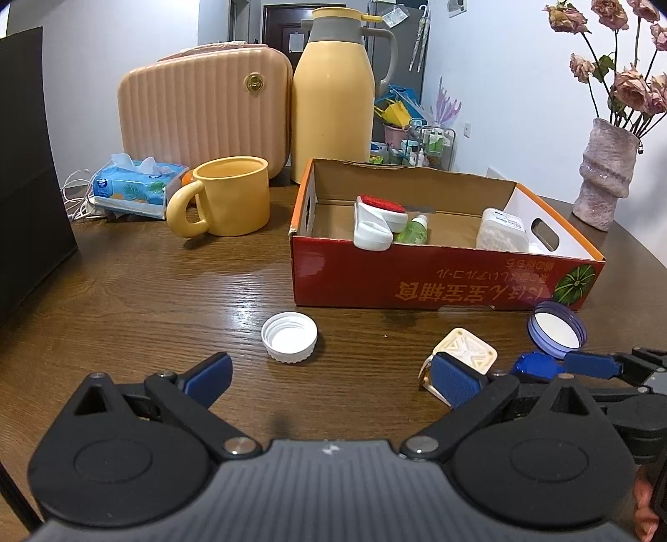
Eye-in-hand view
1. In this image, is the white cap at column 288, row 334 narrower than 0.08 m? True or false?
true
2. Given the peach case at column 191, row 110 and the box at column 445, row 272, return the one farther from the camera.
the peach case
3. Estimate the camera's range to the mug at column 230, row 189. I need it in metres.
0.33 m
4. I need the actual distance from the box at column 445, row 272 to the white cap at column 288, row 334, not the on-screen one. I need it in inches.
5 in
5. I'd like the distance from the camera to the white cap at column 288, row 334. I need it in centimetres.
23 cm
